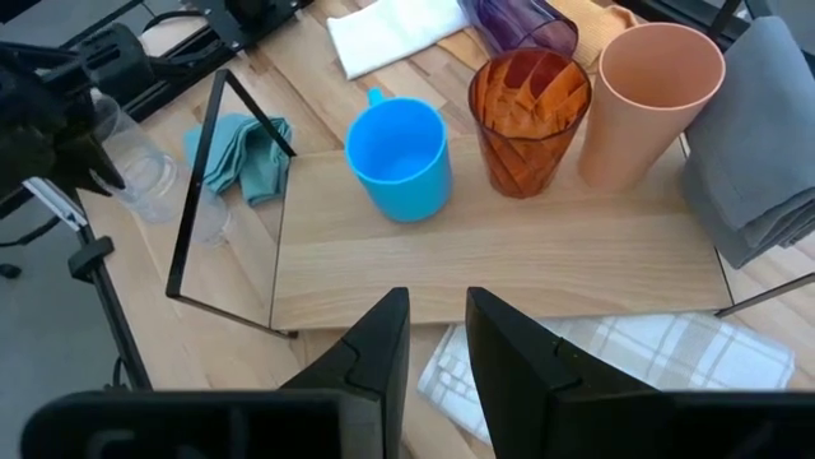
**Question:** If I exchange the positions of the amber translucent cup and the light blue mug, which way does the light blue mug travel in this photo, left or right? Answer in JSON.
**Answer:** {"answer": "right"}

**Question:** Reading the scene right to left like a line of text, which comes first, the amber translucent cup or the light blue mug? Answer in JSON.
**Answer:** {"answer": "the amber translucent cup"}

